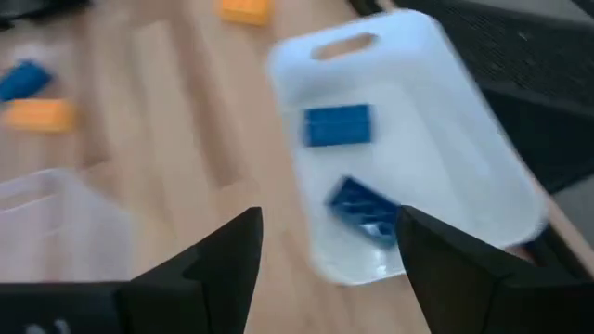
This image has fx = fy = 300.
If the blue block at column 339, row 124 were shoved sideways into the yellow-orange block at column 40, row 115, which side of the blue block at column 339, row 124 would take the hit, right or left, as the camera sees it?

left

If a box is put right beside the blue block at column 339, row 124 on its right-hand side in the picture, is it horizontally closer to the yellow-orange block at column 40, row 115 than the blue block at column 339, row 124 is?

no

